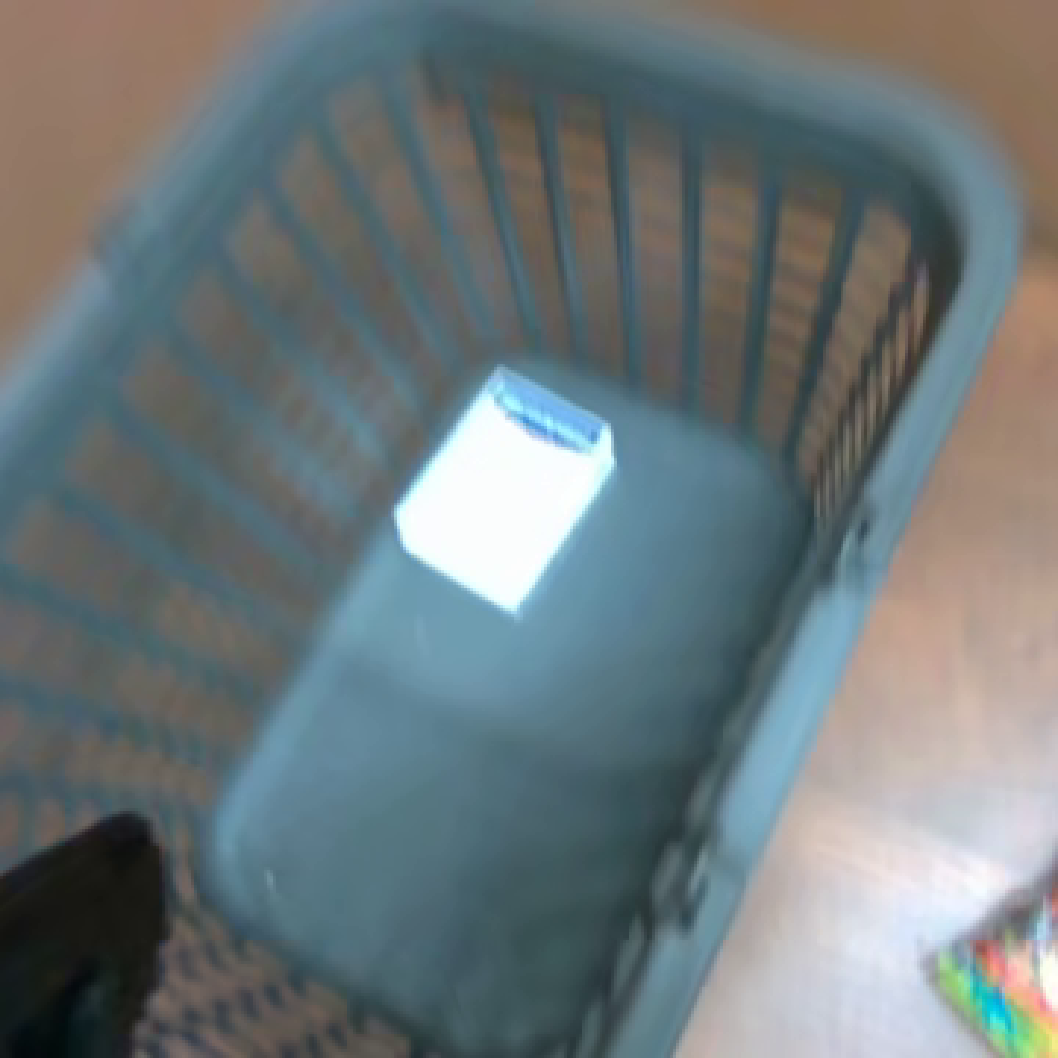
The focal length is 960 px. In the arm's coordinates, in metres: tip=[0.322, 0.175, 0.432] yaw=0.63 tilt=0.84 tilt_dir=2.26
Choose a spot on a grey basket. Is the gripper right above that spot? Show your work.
Grey basket: at (639, 210)
Where the gripper would land: (666, 901)
Error right in the picture ≈ -0.011 m
Error up in the picture ≈ 0.275 m
Picture right, in the arm's axes = (cos(yaw), sin(yaw)) = (cos(0.63), sin(0.63)) = (0.808, 0.589)
Picture up, in the arm's axes = (-sin(yaw), cos(yaw)) = (-0.589, 0.808)
Move = error right × picture right + error up × picture up = -0.011 × (0.808, 0.589) + 0.275 × (-0.589, 0.808) = (-0.171, 0.216) m
Target = tip + move = (0.322, 0.175) + (-0.171, 0.216) = (0.151, 0.391) m
Length of the move = √((-0.171)² + 0.216²) = 0.275 m
Lined up (within 0.02 m)? 0.275 ≥ 0.02, so no
